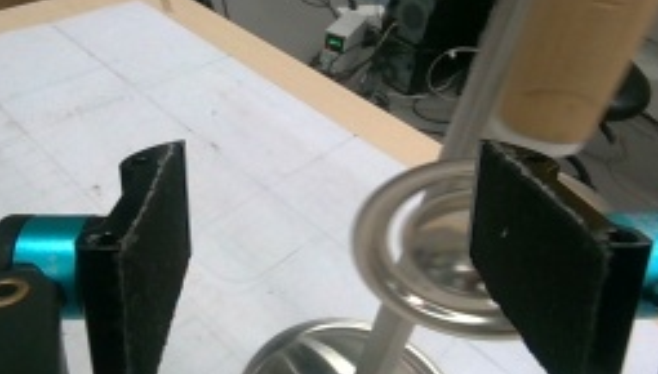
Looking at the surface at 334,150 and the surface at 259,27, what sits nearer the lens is the surface at 334,150.
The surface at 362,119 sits 0.611 metres from the camera.
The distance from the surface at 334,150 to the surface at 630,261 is 0.489 metres.
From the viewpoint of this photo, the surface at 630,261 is 0.072 metres away.
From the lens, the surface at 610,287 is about 0.073 metres away.
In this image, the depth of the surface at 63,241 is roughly 0.070 metres.
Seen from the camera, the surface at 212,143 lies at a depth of 0.537 metres.
